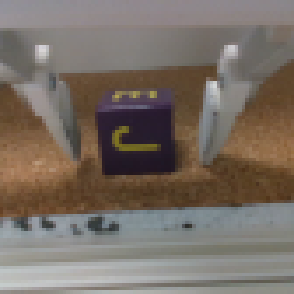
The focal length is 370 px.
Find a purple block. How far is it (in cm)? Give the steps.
Pixel: (134, 127)
Opposite edges: (100, 134), (174, 128)
Size in pixels = √((174 - 100)² + (134 - 128)²) = 74 px
Physical size ≈ 3.2 cm
Depth = focal length · physical size / size in pixels = 370 · 3.2 / 74 = 16.0 cm
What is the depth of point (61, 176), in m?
0.17
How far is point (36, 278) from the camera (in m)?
0.12
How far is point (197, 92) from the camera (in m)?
0.29
